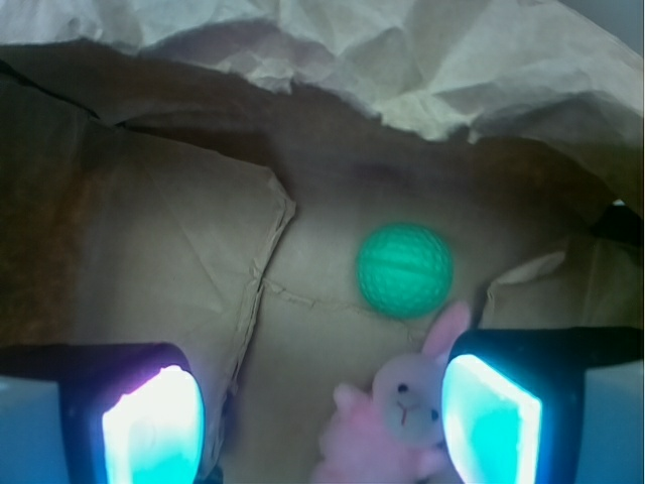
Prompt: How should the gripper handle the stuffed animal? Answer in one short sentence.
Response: Grip it gently around its body rather than pulling on an ear.

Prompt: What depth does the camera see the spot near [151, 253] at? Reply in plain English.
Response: Its depth is about 6.2 inches.

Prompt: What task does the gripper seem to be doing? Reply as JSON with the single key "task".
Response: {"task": "reaching in to pick up toys"}

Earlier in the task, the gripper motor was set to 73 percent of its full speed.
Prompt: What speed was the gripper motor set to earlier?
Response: 73 percent of full speed

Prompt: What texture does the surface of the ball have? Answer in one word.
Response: Dimpled

